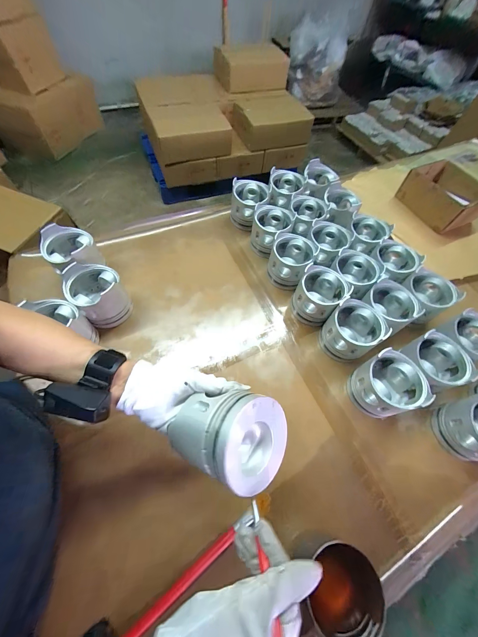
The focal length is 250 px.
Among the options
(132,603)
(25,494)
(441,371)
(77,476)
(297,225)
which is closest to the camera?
(25,494)

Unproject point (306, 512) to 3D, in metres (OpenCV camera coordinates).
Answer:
(0.109, 0.311, 0.400)

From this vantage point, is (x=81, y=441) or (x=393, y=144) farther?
(x=393, y=144)

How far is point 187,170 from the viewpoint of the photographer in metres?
1.91

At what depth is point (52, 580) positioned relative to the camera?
357mm

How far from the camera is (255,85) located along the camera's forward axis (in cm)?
189.6

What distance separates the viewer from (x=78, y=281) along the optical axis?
541 mm

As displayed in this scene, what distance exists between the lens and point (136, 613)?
34.8 centimetres

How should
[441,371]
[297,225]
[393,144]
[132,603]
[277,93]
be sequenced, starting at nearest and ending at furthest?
1. [132,603]
2. [441,371]
3. [297,225]
4. [277,93]
5. [393,144]

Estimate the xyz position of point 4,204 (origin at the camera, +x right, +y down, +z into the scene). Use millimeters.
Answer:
(-1399, -678, 1484)

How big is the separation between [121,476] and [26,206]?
1.83 m

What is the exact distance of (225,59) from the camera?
2069mm

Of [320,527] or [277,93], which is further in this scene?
[277,93]

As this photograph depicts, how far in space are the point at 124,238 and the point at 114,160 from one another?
199.1 centimetres

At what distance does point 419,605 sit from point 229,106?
3.18 m

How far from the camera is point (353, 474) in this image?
444mm

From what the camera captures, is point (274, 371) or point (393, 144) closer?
point (274, 371)

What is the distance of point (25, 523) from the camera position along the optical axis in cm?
23.5

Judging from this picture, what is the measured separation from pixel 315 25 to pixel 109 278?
2662 mm

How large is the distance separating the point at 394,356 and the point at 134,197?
237.8 centimetres

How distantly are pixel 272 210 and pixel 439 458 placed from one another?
2.155 feet

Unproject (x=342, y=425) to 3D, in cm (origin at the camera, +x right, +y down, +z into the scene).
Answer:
(20.4, 21.2, 49.1)

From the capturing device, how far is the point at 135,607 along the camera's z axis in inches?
13.80
